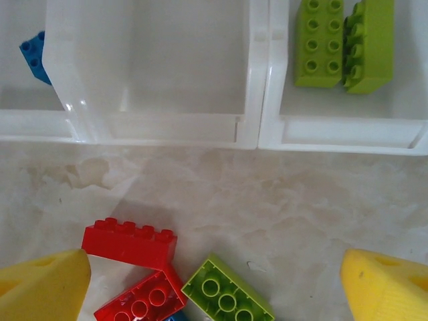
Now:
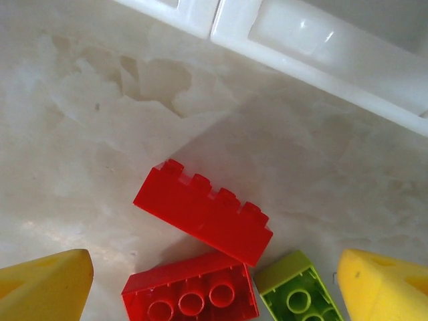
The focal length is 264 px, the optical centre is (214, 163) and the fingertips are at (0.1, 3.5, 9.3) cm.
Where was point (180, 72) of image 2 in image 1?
[101, 162]
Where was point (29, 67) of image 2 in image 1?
[18, 191]
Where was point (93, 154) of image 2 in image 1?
[64, 230]
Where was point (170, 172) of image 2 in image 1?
[100, 227]
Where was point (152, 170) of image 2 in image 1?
[86, 229]
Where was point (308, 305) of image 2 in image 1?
[218, 288]
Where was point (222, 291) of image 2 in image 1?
[157, 294]
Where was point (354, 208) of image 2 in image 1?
[242, 210]
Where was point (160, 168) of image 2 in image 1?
[93, 226]
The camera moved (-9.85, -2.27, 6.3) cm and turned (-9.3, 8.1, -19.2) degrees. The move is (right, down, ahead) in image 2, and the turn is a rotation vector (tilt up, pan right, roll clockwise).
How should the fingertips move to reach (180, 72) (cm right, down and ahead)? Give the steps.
Match in image 1: (101, 162)
Lens distortion: small
With the camera's turn undone = (101, 162) rotated by (9.3, -8.1, 19.2) degrees = (66, 70)
Shift in x = 66 − 180 = -114 px
Pixels from centre = 66 − 214 = -148 px
Depth = (focal length × move right − pixels from centre × move ahead) / shift = (264 × (-9.85) − (-148) × 6.3) / (-114) = (-2600.4 − (-932.4)) / (-114) = -1668 / (-114) = 14.6 cm
Right of the camera = (x − centre x) × depth / focal length = (180 − 214) × 14.6 / 264 = -1.9 cm
Down from the camera = (y − centre y) × depth / focal length = (72 − 163) × 14.6 / 264 = -5.0 cm
Offset = (right, down, depth) − fingertips = (-1.9, -5.0, 14.6) − (0.1, 3.5, 9.3) = (-2.0, -8.5, 5.3) cm
If I closed now, would that point be between the fingertips? no
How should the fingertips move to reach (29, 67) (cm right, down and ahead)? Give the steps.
Match in image 1: (18, 191)
Lens distortion: small
With the camera's turn undone = (18, 191) rotated by (9.3, -8.1, 19.2) degrees = (-41, 67)
Shift in x = -41 − 29 = -70 px
Pixels from centre = -41 − 214 = -255 px
Depth = (focal length × move right − pixels from centre × move ahead) / shift = (264 × (-9.85) − (-255) × 6.3) / (-70) = (-2600.4 − (-1606.5)) / (-70) = -993.9 / (-70) = 14.2 cm
Right of the camera = (x − centre x) × depth / focal length = (29 − 214) × 14.2 / 264 = -10.0 cm
Down from the camera = (y − centre y) × depth / focal length = (67 − 163) × 14.2 / 264 = -5.2 cm
Offset = (right, down, depth) − fingertips = (-10.0, -5.2, 14.2) − (0.1, 3.5, 9.3) = (-10.1, -8.7, 4.9) cm
If I closed now, would that point be between the fingertips? no
